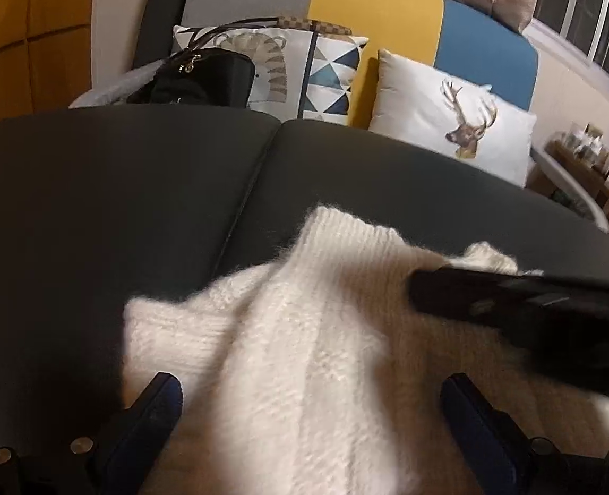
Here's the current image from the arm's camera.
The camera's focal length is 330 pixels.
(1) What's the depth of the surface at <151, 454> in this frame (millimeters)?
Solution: 75 mm
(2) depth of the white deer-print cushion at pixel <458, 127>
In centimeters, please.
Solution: 75.3 cm
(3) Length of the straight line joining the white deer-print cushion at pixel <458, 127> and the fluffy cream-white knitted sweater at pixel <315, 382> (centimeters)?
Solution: 84.5 cm
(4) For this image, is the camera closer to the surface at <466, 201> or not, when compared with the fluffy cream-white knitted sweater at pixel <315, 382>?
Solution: nope
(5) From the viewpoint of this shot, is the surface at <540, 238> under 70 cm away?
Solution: yep
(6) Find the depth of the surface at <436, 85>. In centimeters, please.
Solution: 74.1 cm
